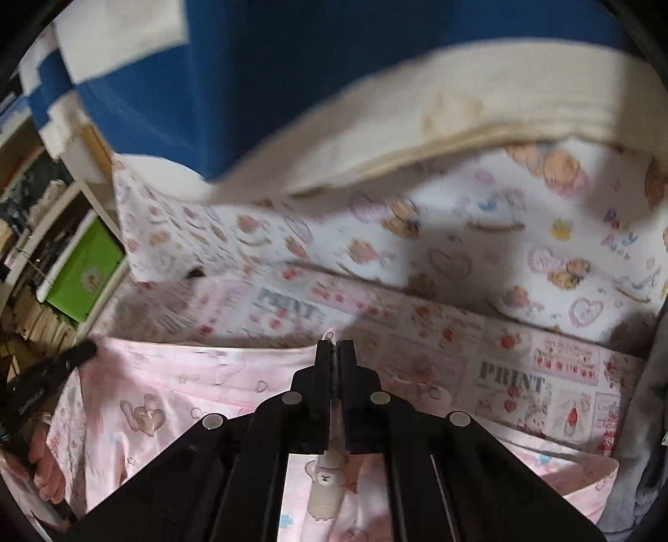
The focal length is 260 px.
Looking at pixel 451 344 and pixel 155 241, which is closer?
pixel 451 344

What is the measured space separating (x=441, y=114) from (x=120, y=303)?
376 mm

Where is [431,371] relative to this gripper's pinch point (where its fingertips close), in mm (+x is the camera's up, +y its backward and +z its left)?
(-19, -14, -58)

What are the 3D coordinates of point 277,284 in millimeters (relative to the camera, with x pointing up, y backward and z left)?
(-3, -205, 47)

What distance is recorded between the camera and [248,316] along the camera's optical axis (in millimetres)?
192

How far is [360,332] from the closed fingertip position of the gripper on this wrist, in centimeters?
4.2

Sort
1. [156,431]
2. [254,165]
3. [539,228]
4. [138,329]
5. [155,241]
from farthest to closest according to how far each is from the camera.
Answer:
[155,241] > [138,329] > [156,431] > [539,228] > [254,165]

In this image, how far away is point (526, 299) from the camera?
0.152 m

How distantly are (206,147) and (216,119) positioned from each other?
0.015 metres

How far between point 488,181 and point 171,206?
375 millimetres

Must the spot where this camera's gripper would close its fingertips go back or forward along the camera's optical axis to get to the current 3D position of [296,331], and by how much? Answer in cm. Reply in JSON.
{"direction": "forward", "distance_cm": 4.9}

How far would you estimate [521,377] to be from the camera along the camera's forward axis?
12.5cm

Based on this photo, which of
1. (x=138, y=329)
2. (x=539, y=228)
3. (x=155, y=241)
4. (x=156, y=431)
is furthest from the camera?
(x=155, y=241)

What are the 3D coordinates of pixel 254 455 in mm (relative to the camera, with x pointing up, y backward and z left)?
(-45, -53, 21)

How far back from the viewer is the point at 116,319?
23.2 centimetres

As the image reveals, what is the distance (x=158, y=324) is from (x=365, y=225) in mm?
225

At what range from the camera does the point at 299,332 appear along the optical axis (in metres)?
0.177

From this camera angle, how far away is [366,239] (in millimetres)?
192

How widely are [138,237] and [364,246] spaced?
1.359 feet

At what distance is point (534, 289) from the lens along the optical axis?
144mm

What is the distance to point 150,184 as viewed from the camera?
117 millimetres

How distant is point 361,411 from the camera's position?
75 mm

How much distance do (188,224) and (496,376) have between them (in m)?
0.402

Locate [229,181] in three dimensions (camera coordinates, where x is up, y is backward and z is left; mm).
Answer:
(38, -88, 40)

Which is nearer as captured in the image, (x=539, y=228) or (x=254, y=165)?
(x=254, y=165)

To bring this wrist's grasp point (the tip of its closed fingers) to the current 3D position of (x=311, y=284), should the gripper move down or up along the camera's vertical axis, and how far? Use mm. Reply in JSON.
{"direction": "up", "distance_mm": 34}

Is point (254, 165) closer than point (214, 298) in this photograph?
Yes
